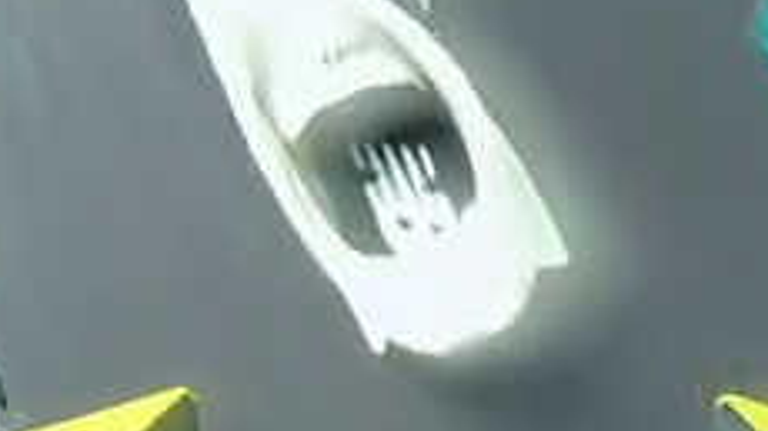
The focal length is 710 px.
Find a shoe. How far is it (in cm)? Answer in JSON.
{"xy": [378, 152], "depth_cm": 28.1}
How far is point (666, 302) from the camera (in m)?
0.287
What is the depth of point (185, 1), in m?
0.352
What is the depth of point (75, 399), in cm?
30.8
